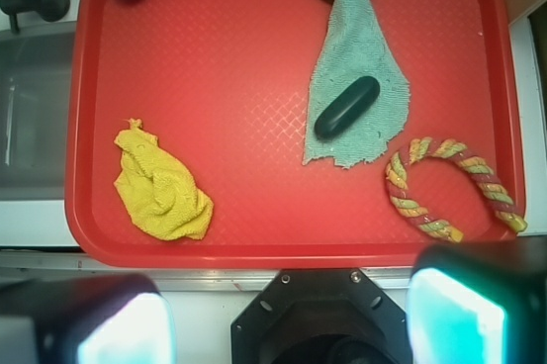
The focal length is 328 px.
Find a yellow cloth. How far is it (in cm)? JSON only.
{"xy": [159, 188], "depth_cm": 25.4}
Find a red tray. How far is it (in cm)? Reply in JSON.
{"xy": [241, 46], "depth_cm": 30.3}
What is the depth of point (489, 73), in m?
0.312
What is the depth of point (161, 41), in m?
0.305
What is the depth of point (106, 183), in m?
0.289
